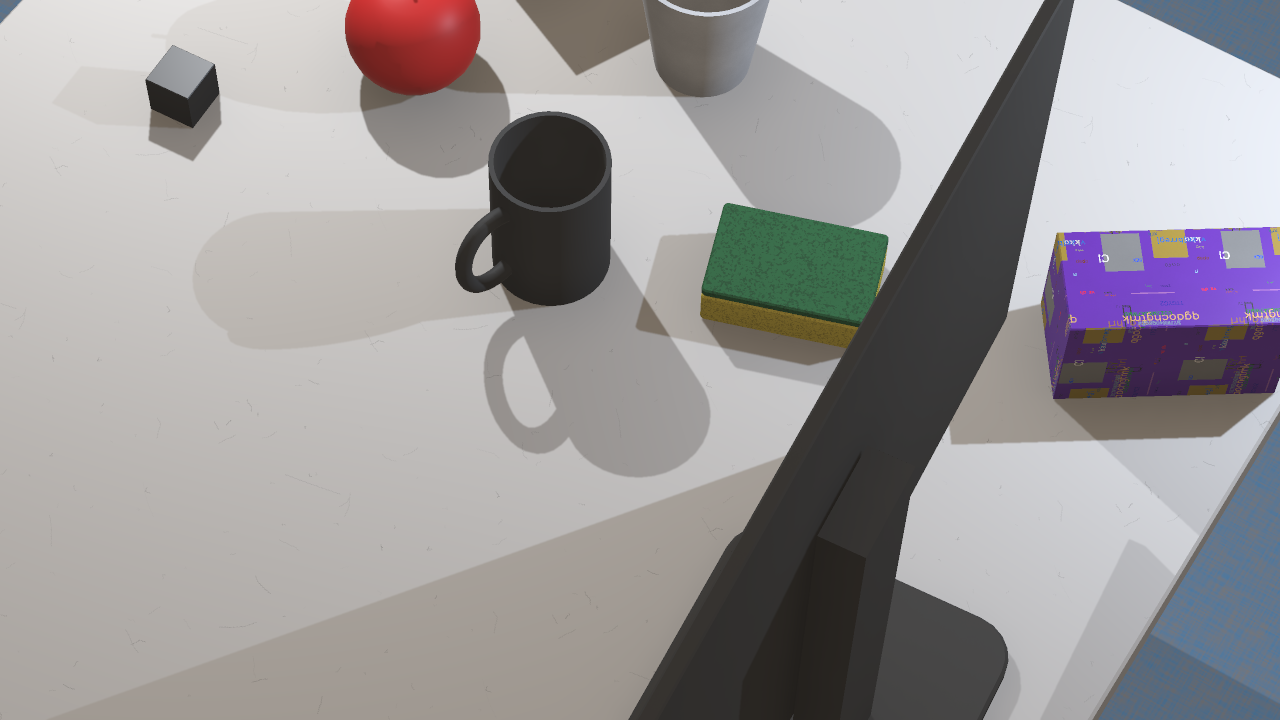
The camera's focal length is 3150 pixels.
Prompt: How far into the scene is the mug at [541, 237], counting from the camera? Answer in feet. Format: JSON
Response: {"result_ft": 5.9}

Prompt: What's the distance from my viewpoint to the box at [1163, 312]? Answer in feet. Format: JSON
Response: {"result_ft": 5.8}

Prompt: Less than 3 ft between the lens and the sponge at [792, 275]? Format: JSON
Response: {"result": false}

Prompt: Work out how far the sponge at [792, 275] is from the box at [1163, 312]. Answer in feet. Format: JSON
Response: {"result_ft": 0.7}

Prompt: How far is the block at [182, 86] from me, looking through this camera? Answer in feet. Format: JSON
Response: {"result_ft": 6.2}

